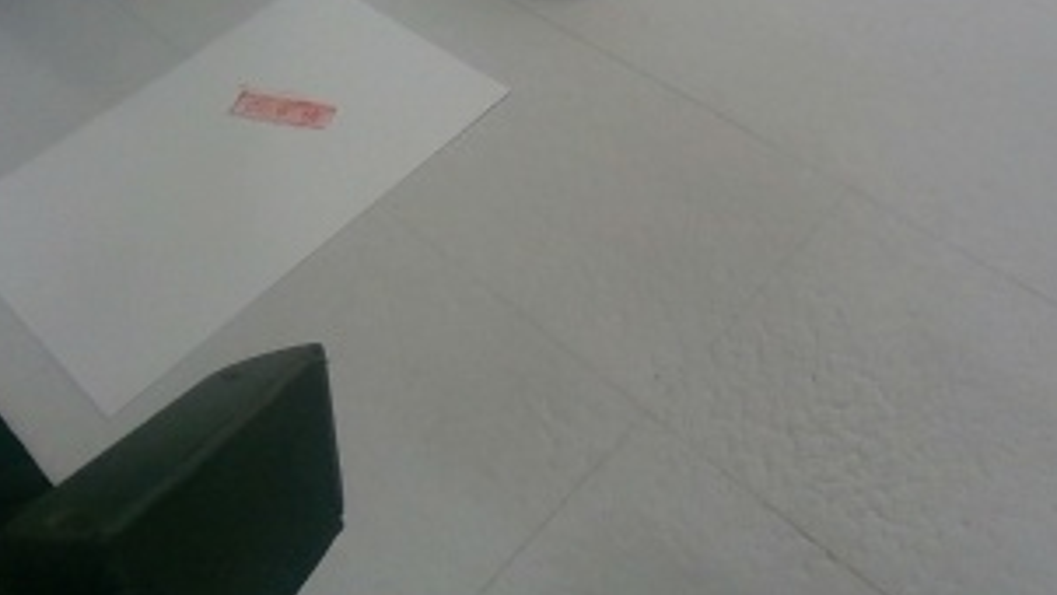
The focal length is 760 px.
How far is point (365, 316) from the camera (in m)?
0.21
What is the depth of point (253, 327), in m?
0.21
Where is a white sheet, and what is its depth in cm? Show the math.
Pixel: (215, 169)
Edge pixels: (23, 320), (389, 22)
Size in the image = √((389 - 23)² + (320 - 22)²) = 472 px
Physical size ≈ 14.7 cm
Distance from the camera = focal length · physical size / size in the image = 760 · 14.7 / 472 = 23.7 cm
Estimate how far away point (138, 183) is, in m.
0.24
